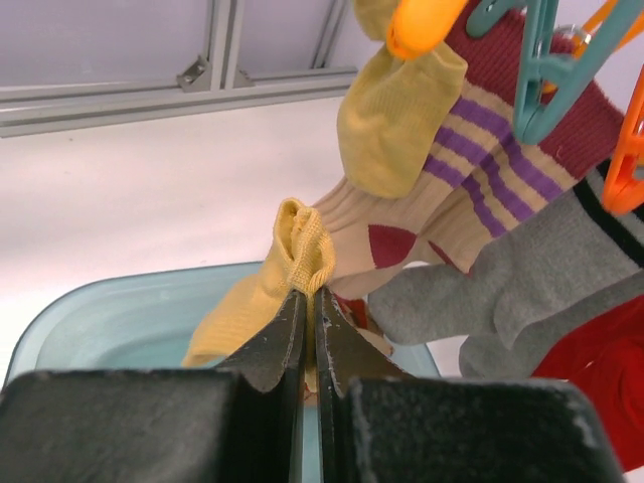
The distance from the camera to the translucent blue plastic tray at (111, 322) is 398 millimeters.
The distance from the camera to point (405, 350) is 418 millimeters.
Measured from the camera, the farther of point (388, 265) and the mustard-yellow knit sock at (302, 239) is point (388, 265).
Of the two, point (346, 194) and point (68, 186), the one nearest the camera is point (346, 194).
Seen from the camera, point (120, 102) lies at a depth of 547 millimeters.
